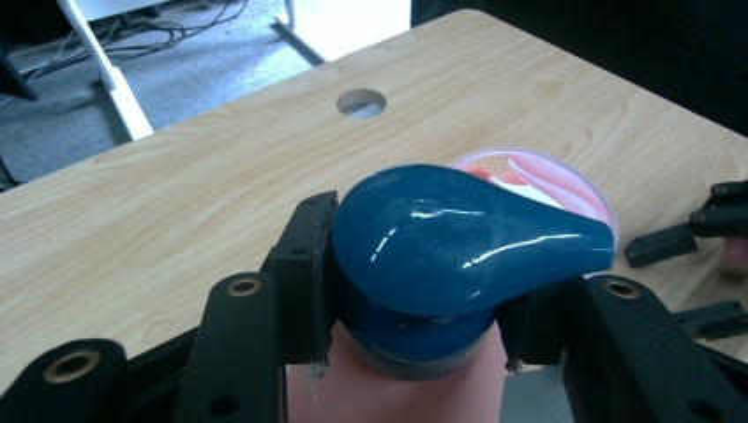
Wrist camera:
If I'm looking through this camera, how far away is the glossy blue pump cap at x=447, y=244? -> Around 72 millimeters.
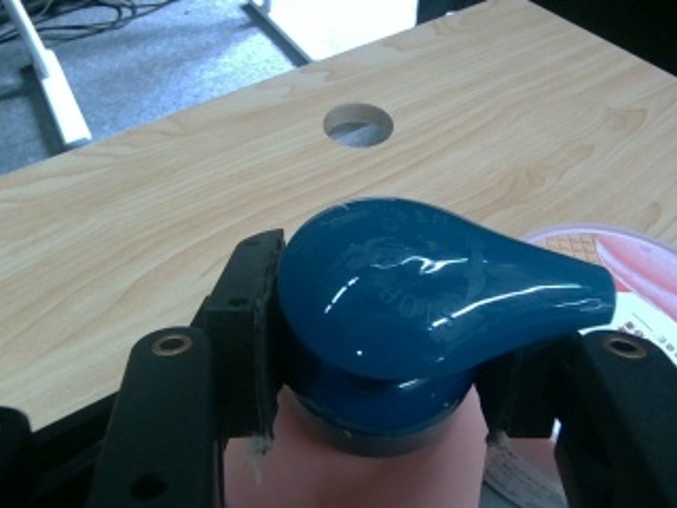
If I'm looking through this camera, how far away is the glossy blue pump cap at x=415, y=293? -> Around 72 millimeters.
